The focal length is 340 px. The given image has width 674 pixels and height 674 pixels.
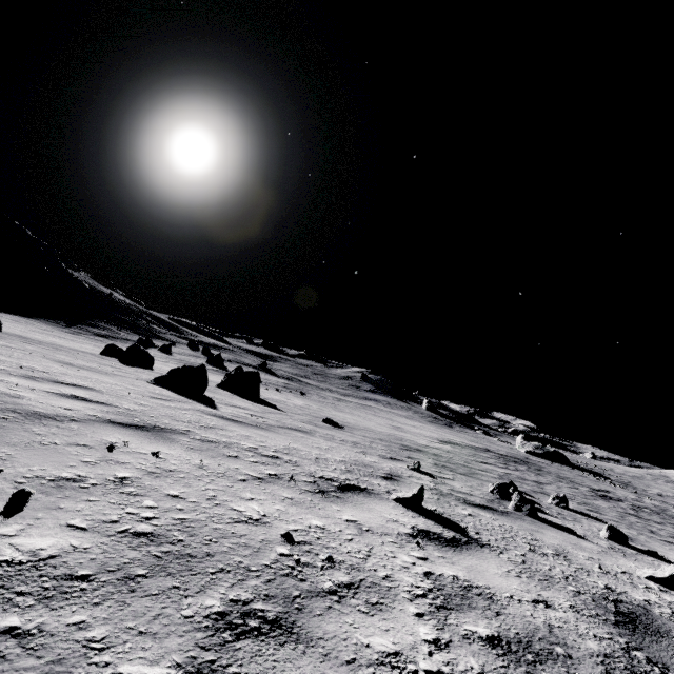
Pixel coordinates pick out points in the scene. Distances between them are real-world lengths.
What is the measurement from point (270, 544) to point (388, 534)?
101 cm

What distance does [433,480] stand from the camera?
5.64m

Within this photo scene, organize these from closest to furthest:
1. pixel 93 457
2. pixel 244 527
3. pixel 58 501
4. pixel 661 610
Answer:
pixel 58 501 < pixel 244 527 < pixel 93 457 < pixel 661 610

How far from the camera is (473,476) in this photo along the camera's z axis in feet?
28.2

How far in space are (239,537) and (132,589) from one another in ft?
2.00

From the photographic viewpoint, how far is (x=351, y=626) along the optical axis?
125 cm

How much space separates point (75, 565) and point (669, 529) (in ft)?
52.8

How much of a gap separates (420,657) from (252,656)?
606mm

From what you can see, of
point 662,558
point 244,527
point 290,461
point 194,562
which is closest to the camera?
point 194,562

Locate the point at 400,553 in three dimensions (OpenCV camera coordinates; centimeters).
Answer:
(39, 133, 207)

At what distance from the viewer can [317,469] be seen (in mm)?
3854

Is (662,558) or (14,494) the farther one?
(662,558)

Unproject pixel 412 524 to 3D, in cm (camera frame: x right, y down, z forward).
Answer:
(62, 154, 275)

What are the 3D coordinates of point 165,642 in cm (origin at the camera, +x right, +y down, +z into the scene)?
(-49, 87, 96)

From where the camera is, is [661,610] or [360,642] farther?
[661,610]

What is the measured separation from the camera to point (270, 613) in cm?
119

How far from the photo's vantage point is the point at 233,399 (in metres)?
10.5

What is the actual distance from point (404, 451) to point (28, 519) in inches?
383

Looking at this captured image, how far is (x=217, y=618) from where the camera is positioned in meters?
1.10

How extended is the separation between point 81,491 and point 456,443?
2609 cm

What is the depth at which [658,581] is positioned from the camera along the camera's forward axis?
311cm

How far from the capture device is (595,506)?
11234 mm

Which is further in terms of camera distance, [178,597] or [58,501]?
[58,501]
